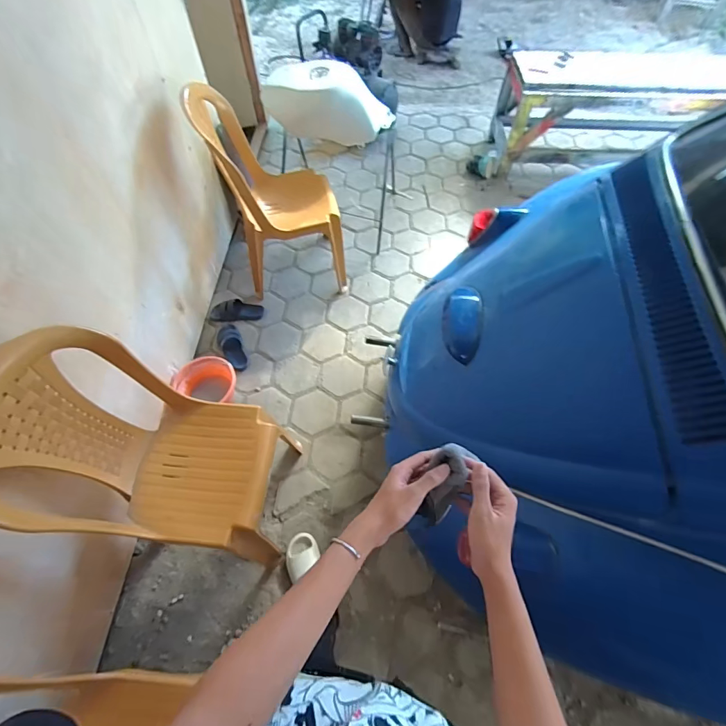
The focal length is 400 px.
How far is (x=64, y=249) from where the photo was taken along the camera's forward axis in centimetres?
97.3

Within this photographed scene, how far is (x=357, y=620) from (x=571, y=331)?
1106mm

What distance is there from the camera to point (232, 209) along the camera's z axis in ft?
6.398

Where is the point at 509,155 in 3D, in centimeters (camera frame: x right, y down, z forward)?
(83.2, -117.4, 223.0)

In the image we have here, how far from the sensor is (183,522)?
1.118 metres

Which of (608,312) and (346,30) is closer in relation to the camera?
(608,312)

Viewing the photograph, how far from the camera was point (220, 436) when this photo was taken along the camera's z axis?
3.880ft

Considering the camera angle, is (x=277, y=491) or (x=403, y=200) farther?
(x=403, y=200)

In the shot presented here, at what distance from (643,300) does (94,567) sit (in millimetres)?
1582

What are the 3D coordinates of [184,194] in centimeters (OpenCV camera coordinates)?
(-69.6, -65.7, 154.2)

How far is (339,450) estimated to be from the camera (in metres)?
1.541

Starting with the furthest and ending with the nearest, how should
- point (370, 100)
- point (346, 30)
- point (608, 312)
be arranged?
point (346, 30)
point (370, 100)
point (608, 312)

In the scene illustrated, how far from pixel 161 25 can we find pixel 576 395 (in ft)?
5.444

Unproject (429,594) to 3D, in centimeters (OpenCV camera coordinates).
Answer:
(22.3, 76.7, 133.2)

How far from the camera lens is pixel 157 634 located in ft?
4.135

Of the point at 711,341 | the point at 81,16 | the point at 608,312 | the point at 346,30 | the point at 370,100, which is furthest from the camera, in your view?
the point at 346,30

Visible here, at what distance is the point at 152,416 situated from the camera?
1.398 metres

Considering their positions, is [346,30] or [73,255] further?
[346,30]

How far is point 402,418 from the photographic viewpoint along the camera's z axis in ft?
4.271

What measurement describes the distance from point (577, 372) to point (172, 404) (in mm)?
1087

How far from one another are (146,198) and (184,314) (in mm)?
453

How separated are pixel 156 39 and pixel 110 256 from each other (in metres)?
0.736

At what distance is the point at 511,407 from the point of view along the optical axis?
41.37 inches
